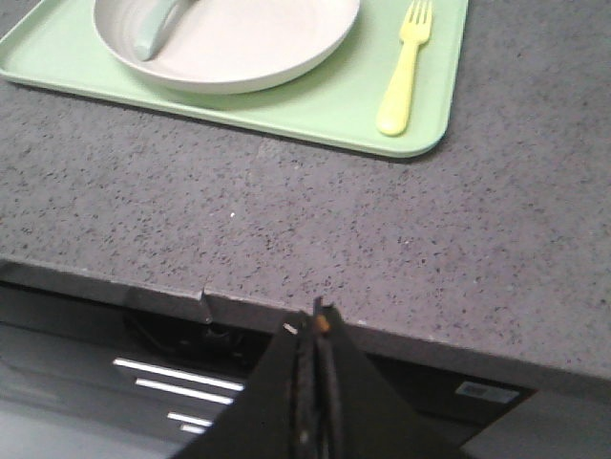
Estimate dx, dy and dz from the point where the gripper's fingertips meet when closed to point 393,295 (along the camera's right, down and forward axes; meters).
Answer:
(0.051, 0.014, 0.162)

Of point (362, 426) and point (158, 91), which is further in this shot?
point (158, 91)

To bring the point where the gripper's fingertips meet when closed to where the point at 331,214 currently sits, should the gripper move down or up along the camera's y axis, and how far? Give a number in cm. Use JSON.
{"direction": "up", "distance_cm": 3.4}

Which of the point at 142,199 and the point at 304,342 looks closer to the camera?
the point at 304,342

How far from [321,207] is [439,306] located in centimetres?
9.8

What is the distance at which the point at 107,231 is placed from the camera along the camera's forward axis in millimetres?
308

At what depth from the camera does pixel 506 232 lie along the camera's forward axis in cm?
30.2

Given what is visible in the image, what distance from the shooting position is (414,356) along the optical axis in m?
0.28

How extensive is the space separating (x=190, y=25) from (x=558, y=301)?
0.37 metres

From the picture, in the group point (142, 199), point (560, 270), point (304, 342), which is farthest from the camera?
point (142, 199)

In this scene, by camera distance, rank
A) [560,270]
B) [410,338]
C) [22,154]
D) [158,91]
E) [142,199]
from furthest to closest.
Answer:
[158,91], [22,154], [142,199], [560,270], [410,338]

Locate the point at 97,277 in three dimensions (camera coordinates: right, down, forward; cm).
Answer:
(-12.6, 3.7, 29.1)

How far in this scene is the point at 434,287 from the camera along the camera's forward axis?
11.07 inches

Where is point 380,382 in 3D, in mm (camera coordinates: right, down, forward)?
(13, 28, 81)

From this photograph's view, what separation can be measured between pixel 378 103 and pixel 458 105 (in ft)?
0.20

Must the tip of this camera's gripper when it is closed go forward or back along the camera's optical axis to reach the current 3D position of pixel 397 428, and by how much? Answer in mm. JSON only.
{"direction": "back", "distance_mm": 50}

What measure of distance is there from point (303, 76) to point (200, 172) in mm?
124

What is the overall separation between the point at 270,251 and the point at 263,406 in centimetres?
22.4

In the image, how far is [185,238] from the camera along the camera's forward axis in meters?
0.30

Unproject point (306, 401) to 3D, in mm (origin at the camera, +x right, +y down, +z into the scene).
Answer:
(1, 35, 90)

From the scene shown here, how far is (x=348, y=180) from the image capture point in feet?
1.08

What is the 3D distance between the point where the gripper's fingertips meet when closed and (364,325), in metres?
0.16

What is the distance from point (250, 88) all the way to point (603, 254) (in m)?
0.26

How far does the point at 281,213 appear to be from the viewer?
31.4 centimetres

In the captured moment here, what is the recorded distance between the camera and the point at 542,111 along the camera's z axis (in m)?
0.36

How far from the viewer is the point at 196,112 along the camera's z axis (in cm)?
35.3

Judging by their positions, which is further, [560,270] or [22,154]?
[22,154]
